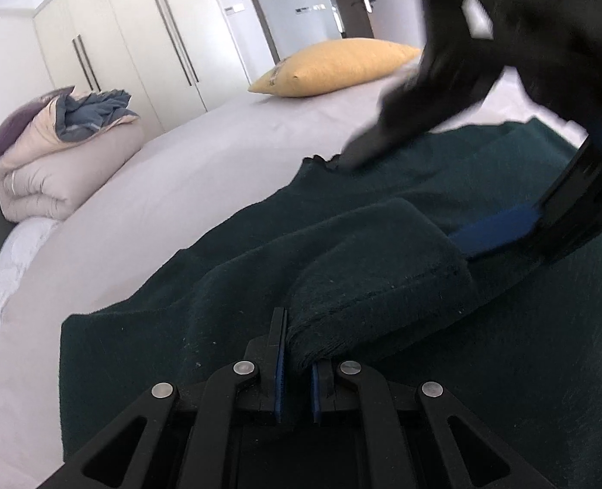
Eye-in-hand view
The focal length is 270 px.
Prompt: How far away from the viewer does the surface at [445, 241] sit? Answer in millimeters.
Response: ~121 mm

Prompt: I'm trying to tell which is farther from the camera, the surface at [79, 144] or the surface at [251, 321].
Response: The surface at [79, 144]

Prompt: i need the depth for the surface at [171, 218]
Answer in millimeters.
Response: ~341 mm

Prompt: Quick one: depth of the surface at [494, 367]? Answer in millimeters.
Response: ~101 mm

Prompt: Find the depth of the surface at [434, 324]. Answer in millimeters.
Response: ~115 mm

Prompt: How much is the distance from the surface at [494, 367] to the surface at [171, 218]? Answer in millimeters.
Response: ~382 mm

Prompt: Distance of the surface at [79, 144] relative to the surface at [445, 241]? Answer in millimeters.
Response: ~1200 mm

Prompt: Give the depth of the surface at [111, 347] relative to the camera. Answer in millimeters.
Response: ~162 mm

